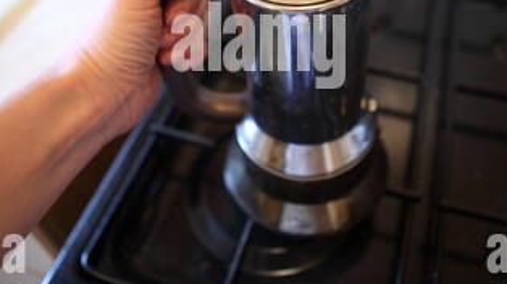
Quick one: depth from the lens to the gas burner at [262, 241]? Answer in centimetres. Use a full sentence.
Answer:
The distance between the lens and the gas burner at [262, 241] is 46.4 centimetres.
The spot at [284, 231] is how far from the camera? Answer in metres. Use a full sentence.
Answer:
The spot at [284, 231] is at a depth of 0.449 metres.
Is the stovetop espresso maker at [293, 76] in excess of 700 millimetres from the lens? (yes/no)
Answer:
No.
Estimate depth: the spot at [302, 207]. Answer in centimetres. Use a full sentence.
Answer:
The camera sees the spot at [302, 207] at a depth of 45.0 centimetres.
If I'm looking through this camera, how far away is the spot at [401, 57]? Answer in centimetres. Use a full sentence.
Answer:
The range from the camera to the spot at [401, 57] is 57.3 centimetres.
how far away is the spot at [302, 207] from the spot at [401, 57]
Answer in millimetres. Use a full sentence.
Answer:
The distance separating the spot at [401, 57] and the spot at [302, 207] is roughly 187 millimetres.
